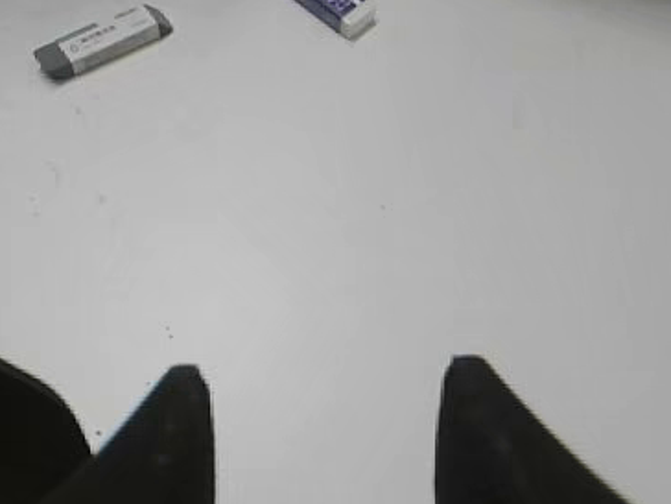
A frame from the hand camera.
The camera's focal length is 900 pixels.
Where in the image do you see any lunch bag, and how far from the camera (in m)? This photo doesn't show any lunch bag.
I want to know how far the grey eraser at (100,41) is from the camera. Roughly is fine. Tell me briefly. Maybe 0.41 meters.
